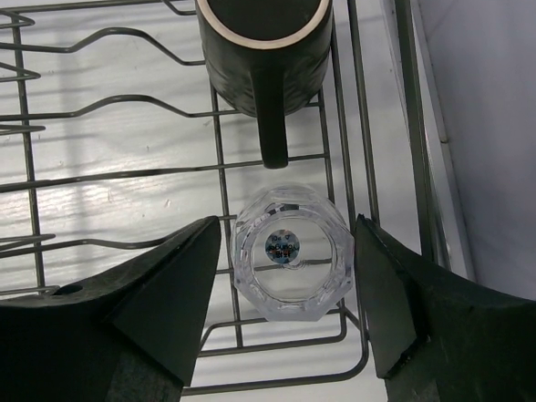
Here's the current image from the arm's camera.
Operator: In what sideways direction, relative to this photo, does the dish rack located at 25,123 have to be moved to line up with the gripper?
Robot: right
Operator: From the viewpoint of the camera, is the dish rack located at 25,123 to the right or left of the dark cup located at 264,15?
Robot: left
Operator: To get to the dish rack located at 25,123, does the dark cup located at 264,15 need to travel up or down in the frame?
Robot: down
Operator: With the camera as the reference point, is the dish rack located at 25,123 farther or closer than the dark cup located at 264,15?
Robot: farther
